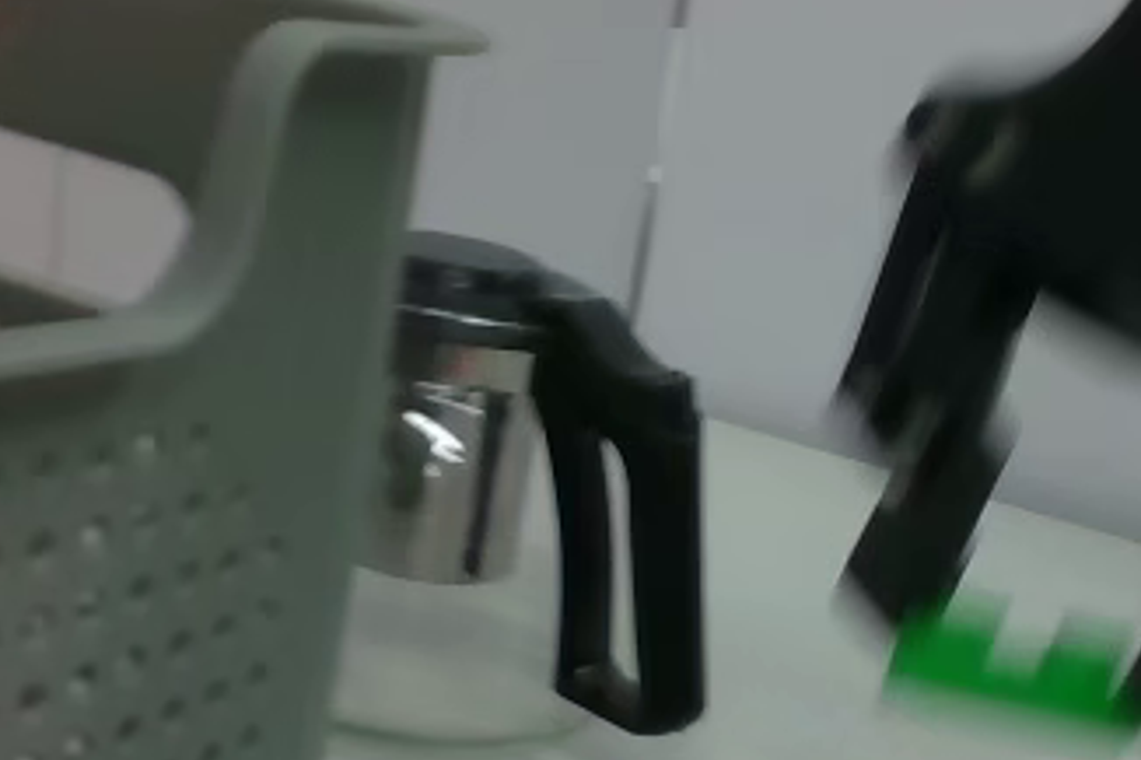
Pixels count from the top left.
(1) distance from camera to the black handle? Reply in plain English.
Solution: 51.3 cm or so.
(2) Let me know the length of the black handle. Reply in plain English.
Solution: Probably 10.5 cm.
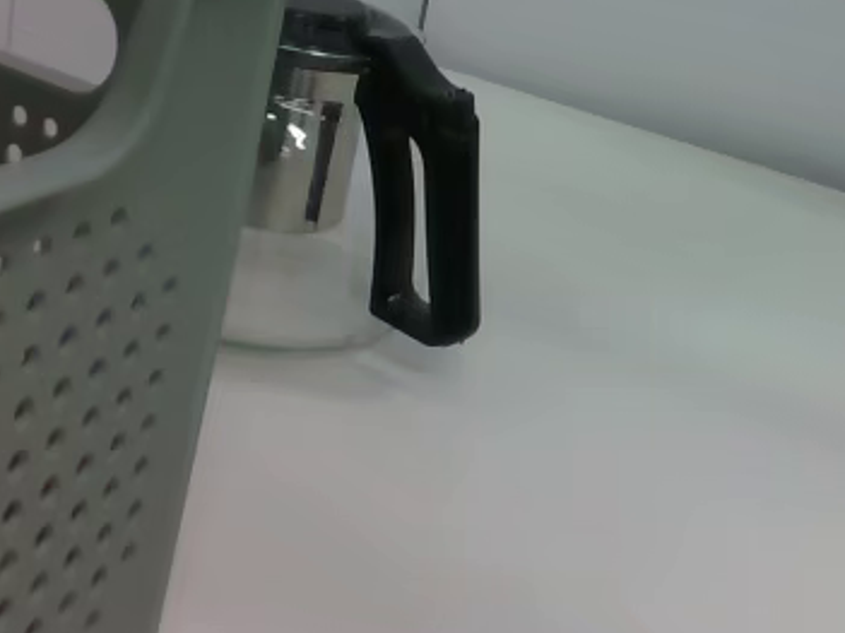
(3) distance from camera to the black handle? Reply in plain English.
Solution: 49.6 cm or so.
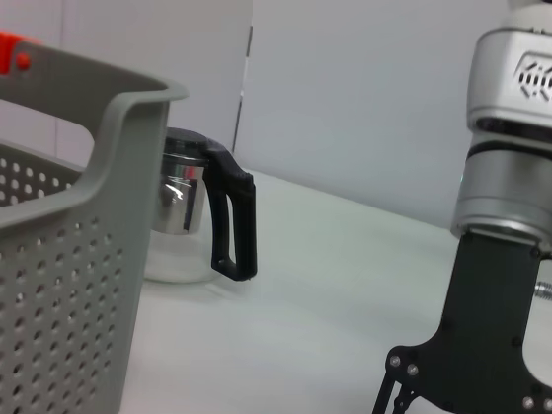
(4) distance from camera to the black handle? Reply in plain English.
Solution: 48.4 cm or so.
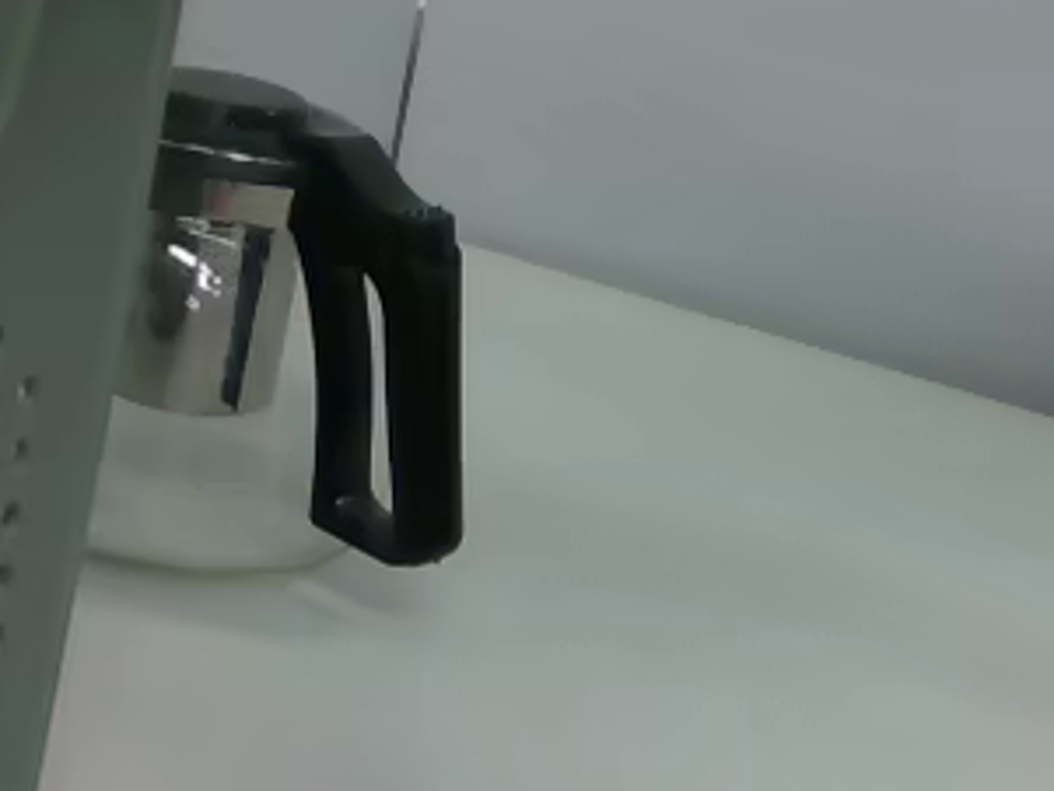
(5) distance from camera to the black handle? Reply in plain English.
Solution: 51.9 cm or so.
